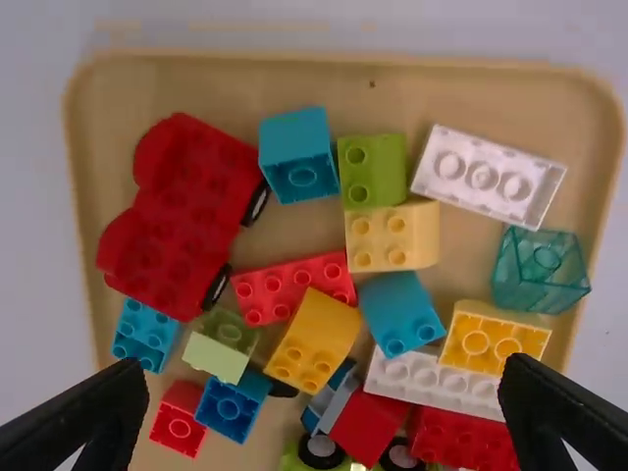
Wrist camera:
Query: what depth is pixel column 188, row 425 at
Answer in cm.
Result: 22.3 cm
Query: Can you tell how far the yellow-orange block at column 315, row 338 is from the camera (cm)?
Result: 19.0 cm
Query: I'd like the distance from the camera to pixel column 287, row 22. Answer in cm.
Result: 18.2 cm
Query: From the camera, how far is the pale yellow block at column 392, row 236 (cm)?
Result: 18.2 cm
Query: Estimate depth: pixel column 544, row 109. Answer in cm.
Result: 17.9 cm
